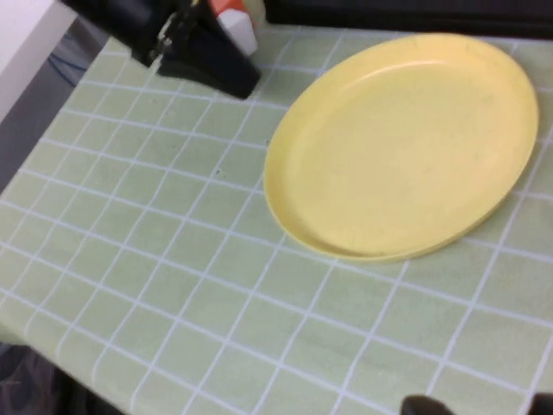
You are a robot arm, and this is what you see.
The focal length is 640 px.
How far is the yellow plate at (406, 143) from where the picture was taken? (Unit: centimeters) Answer: 44.5 cm.
10 cm of clearance, enough for the yellow plate at (406, 143)? Answer: No.
